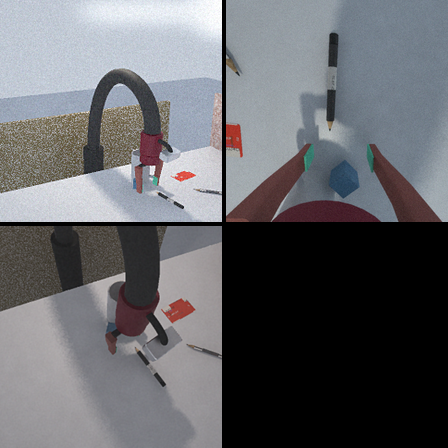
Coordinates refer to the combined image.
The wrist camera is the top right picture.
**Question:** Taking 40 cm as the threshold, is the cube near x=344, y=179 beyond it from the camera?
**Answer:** No

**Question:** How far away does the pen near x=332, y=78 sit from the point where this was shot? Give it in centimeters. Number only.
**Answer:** 14.2

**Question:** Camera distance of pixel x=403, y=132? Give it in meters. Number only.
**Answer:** 0.163

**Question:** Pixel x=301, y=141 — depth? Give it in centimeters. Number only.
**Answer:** 17.5

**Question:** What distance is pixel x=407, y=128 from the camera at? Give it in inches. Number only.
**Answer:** 6.3

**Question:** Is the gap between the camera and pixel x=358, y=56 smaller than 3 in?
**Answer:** No

